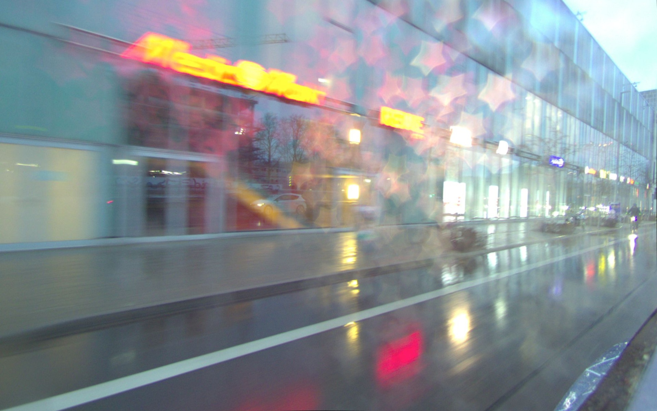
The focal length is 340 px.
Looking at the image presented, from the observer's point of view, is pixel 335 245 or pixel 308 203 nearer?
pixel 335 245

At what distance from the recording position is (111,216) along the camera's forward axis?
846 cm

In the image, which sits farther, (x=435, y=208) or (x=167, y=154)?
(x=435, y=208)

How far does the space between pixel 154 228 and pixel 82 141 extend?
8.43ft

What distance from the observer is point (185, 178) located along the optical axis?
960cm

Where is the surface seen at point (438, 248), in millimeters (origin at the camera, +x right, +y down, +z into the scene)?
(3589, 1403, 10611)

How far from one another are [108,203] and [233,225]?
10.9 ft

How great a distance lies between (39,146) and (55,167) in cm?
52

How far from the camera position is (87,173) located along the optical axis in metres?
8.13

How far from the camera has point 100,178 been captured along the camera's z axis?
8.27m

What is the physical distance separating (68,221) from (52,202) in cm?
52

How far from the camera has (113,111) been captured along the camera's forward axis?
8382 millimetres

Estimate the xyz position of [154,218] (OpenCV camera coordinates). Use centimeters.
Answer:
(-453, 43, 905)

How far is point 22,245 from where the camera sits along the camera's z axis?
7398 mm

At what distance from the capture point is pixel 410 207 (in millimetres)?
15931

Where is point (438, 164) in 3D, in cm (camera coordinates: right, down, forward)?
(792, -246, 2350)

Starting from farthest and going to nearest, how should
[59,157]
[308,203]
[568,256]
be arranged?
[308,203], [568,256], [59,157]

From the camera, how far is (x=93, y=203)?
8.21m

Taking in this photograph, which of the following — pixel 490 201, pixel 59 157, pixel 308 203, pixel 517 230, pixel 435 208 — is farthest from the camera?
pixel 308 203

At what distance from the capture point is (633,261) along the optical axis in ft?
29.5

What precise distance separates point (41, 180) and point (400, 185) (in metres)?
12.7

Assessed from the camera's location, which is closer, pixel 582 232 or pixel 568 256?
pixel 568 256

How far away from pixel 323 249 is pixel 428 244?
419 cm
